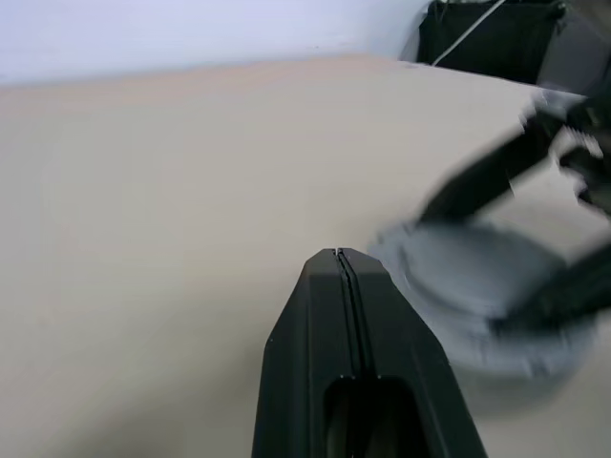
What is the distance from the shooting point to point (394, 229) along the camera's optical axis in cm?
18.7

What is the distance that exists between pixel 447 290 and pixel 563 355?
47mm

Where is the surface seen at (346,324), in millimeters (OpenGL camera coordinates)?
(7, -16, -64)

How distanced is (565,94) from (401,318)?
0.166 meters

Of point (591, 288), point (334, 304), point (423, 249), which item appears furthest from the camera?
point (423, 249)

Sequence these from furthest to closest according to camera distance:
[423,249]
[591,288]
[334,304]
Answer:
[423,249] → [591,288] → [334,304]

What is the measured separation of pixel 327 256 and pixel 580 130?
5.33 inches

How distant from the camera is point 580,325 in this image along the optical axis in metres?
0.135

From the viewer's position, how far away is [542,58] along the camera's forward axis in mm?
905

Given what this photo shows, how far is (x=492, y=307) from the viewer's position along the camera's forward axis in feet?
0.441

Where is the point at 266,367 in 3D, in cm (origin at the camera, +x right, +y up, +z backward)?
(-0.6, -2.2, -6.1)

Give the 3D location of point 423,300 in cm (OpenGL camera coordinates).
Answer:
(4.5, -2.7, -14.4)

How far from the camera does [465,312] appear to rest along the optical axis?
137mm

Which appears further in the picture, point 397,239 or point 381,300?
point 397,239

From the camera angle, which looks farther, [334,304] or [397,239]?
[397,239]

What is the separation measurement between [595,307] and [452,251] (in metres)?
0.056

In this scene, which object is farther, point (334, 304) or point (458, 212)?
point (458, 212)

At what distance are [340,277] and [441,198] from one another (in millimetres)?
132

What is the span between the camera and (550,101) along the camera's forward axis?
0.174 m

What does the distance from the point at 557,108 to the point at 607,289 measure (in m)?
0.088

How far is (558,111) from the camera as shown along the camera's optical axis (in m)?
0.165

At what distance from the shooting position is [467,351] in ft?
0.439

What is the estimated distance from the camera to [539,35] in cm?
88.5
